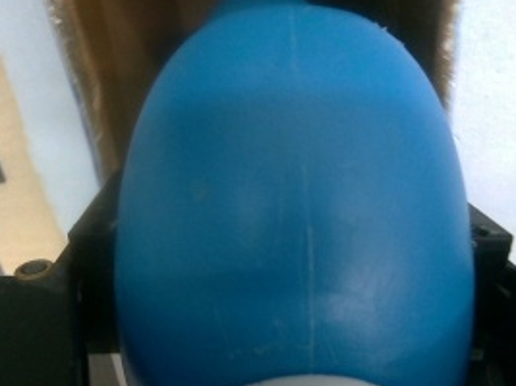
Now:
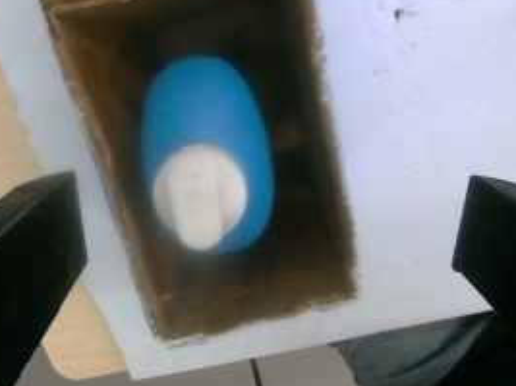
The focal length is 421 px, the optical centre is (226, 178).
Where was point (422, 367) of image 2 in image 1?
hidden
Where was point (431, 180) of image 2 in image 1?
[472, 150]
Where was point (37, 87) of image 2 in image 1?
out of view
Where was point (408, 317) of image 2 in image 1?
hidden
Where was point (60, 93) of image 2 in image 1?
out of view
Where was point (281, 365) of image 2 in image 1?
hidden
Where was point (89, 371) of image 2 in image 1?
hidden
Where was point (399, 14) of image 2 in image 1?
out of view
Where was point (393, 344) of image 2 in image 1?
hidden
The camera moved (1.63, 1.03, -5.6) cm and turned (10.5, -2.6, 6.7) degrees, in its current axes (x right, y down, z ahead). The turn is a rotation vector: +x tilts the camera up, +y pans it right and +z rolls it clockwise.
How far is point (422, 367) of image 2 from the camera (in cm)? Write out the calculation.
In image 1: hidden, so can't triangulate
Depth by eye ≈ 45.5 cm
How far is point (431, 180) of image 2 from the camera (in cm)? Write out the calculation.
In image 1: (472, 150)
Lens distortion: small
With the camera's turn undone = (472, 150) rotated by (-10.5, 2.6, -6.7) degrees = (497, 197)
Shift in x = 497 − 431 = 66 px
Pixels from centre = 497 − 226 = 271 px
Depth = (focal length × move right − pixels from centre × move ahead) / shift = (421 × 1.63 − 271 × (-5.6)) / 66 = (686.23 − (-1517.6)) / 66 = 2203.83 / 66 = 33.4 cm
